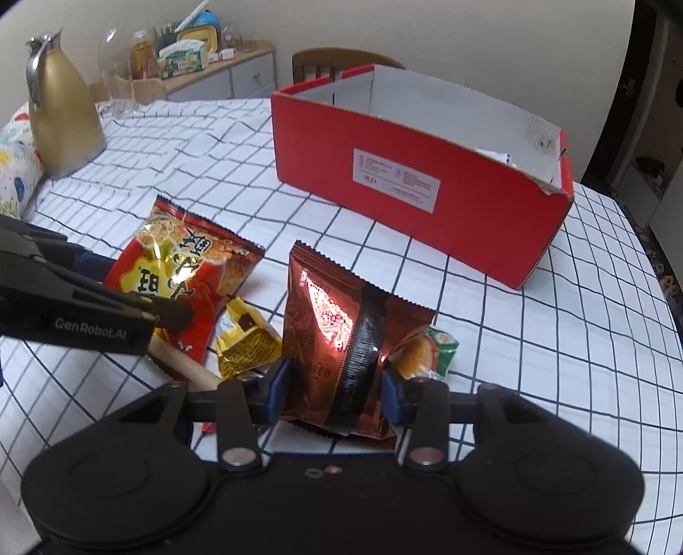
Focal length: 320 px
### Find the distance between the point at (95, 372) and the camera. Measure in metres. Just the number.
0.190

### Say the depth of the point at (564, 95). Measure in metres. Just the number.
0.734

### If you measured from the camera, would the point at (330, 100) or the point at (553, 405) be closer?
point at (553, 405)

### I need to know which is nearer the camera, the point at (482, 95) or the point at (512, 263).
point at (512, 263)

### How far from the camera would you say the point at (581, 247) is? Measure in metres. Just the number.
0.301

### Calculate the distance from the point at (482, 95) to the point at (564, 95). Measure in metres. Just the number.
0.865

